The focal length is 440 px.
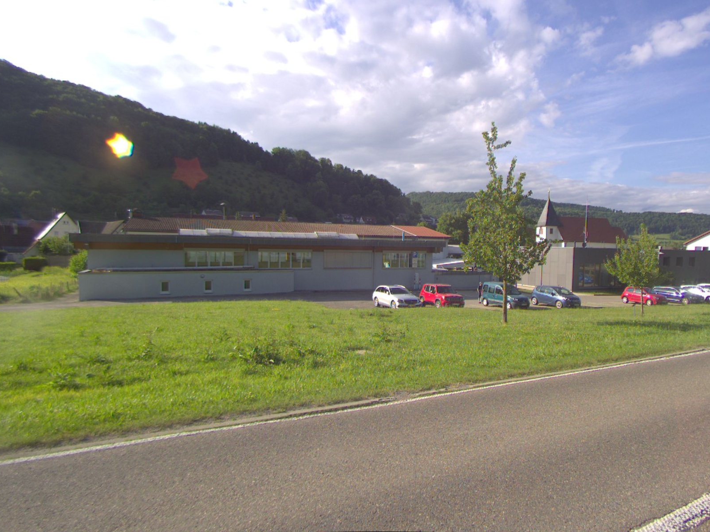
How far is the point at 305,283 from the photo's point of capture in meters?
41.2

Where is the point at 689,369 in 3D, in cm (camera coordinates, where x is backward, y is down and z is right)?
(-645, 154, 519)

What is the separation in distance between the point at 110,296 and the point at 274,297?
11751 mm

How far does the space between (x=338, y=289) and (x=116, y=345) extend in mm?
29586

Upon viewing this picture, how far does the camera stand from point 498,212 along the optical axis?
47.7ft

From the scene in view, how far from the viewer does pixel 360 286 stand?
41771 millimetres

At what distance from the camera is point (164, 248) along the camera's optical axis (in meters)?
37.1

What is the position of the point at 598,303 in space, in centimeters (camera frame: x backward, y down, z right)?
(-3232, 273, 1866)

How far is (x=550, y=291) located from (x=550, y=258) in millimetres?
21093

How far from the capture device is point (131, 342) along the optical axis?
1029 cm

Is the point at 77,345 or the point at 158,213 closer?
the point at 77,345

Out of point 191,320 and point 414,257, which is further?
point 414,257

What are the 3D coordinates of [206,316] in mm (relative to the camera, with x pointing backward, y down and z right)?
(-17990, 1948, -5930)

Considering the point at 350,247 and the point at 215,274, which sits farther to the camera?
the point at 350,247

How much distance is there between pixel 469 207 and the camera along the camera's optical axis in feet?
54.1

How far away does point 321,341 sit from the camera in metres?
9.94

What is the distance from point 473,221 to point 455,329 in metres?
5.93

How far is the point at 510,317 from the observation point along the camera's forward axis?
670 inches

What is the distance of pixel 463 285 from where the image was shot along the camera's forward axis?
45.7 metres

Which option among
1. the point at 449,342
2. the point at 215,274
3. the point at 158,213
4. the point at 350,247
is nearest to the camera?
the point at 449,342

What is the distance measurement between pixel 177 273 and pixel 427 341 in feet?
96.4

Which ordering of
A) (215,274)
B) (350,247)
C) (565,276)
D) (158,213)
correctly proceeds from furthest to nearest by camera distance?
(158,213) → (565,276) → (350,247) → (215,274)

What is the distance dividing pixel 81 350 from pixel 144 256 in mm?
29625
